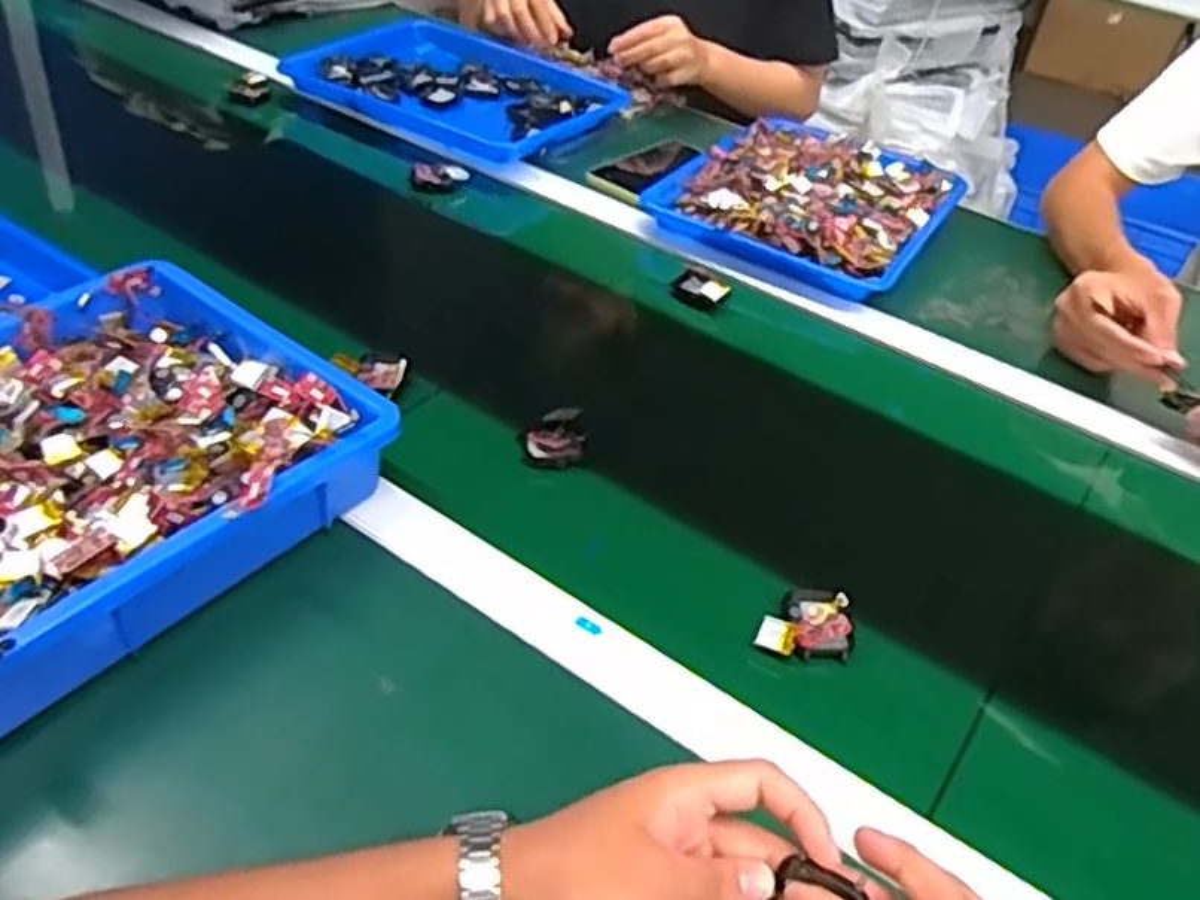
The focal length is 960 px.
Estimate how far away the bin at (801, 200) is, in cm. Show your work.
Edge pixels: (639, 204), (965, 185)
True span ~ 33.1 cm
Apparent span = sqrt((965 - 639)**2 + (204 - 185)**2) = 327 px
Distance from the camera = focal length * true span / apparent span = 960 * 33.1 / 327 = 97.2 cm
